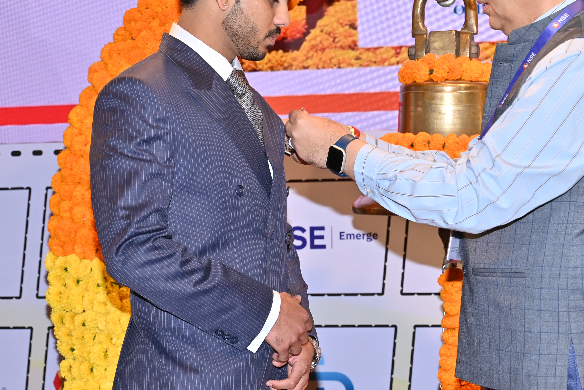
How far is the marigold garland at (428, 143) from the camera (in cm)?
385.0
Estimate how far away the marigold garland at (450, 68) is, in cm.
386.0
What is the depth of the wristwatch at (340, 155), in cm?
302.0
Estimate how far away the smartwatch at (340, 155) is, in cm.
302.0
